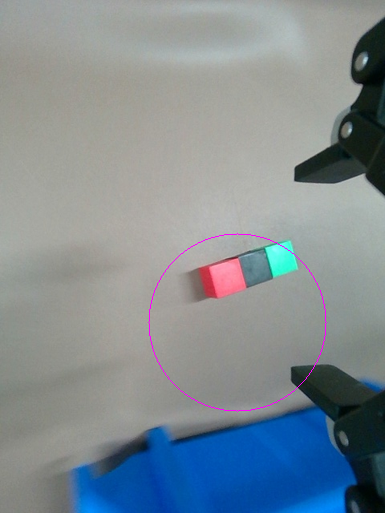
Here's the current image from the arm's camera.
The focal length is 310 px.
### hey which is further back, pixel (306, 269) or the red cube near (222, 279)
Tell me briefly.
The more distant is pixel (306, 269).

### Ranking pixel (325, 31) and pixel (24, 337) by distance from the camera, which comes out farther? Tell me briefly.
pixel (325, 31)

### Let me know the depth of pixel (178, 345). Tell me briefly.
Somewhere near 344 millimetres.

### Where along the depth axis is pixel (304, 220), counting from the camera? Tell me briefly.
401 millimetres or so.

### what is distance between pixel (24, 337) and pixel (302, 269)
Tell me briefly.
About 322 millimetres.

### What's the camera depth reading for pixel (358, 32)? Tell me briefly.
It's roughly 443 millimetres from the lens.

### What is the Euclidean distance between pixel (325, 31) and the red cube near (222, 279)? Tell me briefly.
381 millimetres

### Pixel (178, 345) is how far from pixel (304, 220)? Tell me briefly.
Estimated: 223 millimetres.

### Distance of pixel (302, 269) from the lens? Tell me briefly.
Pixel (302, 269) sits about 395 millimetres away.

